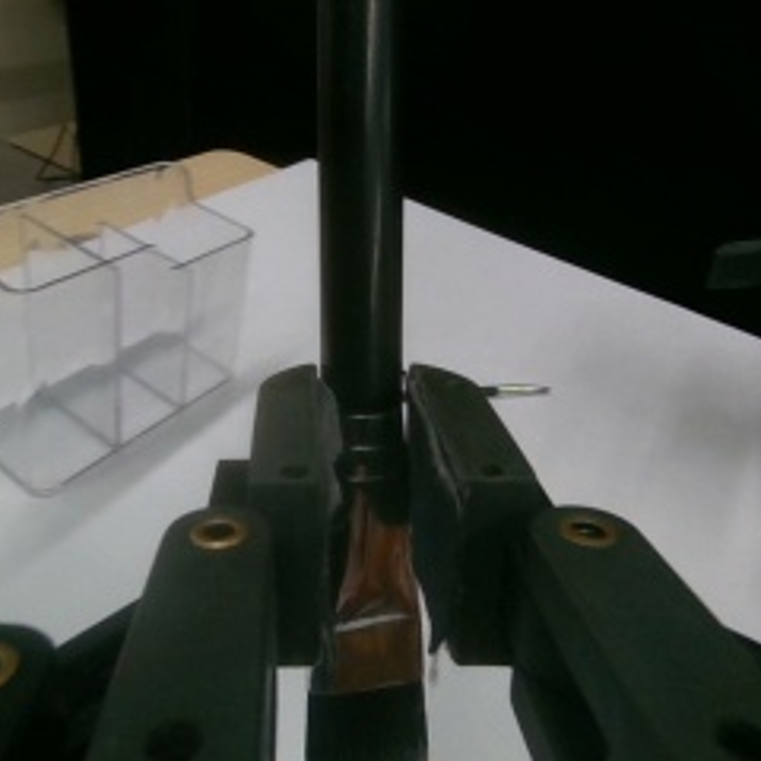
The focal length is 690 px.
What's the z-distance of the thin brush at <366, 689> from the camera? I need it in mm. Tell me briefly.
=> About 106 mm from the camera.
